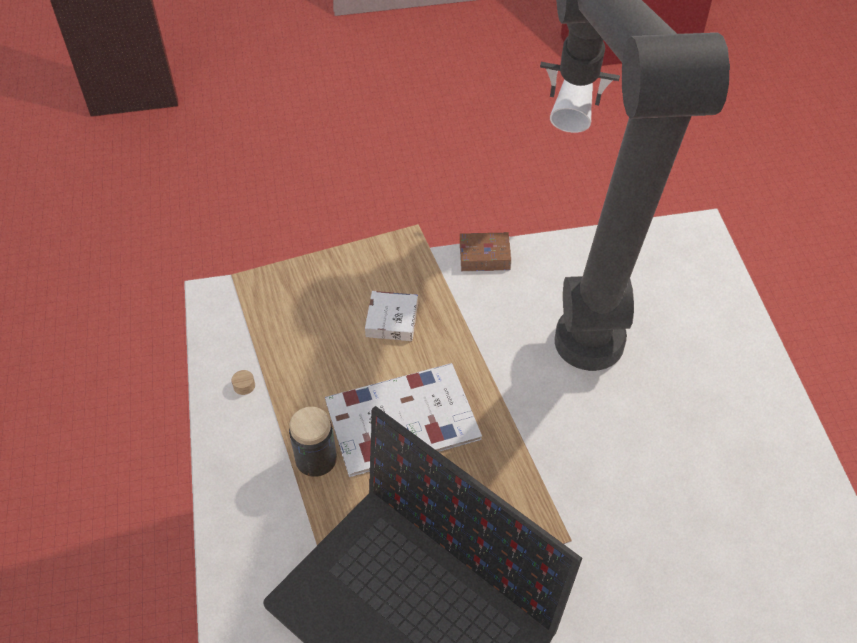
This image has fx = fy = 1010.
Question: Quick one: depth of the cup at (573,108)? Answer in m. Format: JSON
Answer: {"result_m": 1.71}

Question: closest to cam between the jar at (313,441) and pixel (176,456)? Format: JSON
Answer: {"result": "jar at (313,441)"}

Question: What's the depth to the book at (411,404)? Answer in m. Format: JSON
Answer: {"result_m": 1.64}

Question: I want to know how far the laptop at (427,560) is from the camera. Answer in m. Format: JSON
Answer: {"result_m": 1.48}

